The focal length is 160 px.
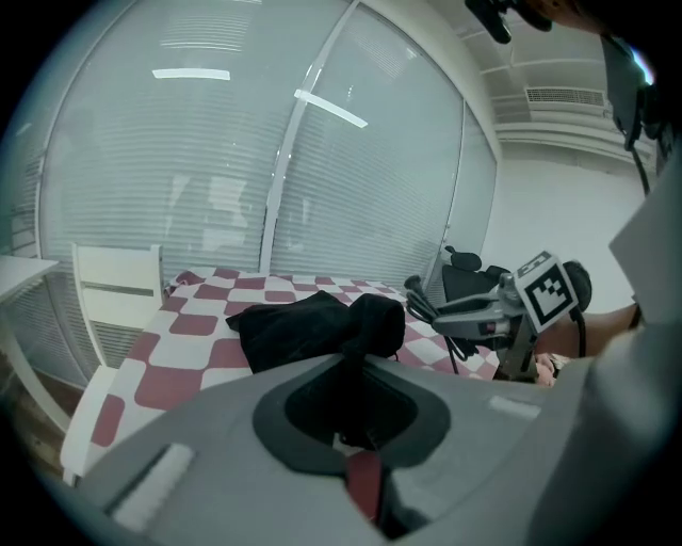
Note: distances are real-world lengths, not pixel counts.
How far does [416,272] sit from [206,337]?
1.02 metres

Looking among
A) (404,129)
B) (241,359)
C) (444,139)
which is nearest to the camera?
(241,359)

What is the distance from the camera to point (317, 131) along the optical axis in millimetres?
447

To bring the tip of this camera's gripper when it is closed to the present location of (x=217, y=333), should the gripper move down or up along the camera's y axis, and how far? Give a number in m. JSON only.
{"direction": "down", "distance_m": 0.047}

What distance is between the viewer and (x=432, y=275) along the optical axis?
3.492 feet

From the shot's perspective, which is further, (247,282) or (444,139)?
(444,139)

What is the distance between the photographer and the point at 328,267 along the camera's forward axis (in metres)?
0.65

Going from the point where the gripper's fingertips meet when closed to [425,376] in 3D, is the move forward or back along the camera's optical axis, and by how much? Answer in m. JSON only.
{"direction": "back", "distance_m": 0.043}

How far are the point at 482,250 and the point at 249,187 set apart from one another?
2203 millimetres

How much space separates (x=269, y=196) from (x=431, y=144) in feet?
2.97

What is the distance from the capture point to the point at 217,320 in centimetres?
25.6

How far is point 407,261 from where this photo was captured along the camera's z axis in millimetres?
884

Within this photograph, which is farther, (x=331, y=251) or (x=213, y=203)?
(x=331, y=251)

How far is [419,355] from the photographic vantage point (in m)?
0.28

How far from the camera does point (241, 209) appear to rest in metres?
0.43

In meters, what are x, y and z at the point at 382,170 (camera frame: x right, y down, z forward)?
(0.168, -0.455, 0.613)

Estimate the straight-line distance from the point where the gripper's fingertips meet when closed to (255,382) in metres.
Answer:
0.07

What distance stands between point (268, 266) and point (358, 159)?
0.53m

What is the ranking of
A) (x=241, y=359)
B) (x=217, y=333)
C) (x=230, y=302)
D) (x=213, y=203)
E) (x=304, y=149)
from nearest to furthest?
(x=241, y=359)
(x=217, y=333)
(x=230, y=302)
(x=213, y=203)
(x=304, y=149)

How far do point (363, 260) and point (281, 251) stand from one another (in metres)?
0.36

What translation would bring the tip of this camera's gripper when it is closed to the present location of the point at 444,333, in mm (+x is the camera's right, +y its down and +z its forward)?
(135, 28, 87)

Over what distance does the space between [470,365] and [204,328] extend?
53.0cm

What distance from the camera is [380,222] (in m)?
0.70

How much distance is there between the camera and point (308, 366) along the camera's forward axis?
0.284 ft

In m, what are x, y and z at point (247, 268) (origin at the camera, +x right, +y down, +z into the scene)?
(-0.323, -0.024, 0.500)

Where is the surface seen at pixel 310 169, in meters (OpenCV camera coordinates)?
(-0.111, -0.366, 0.490)

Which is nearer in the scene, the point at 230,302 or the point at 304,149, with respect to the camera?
the point at 230,302
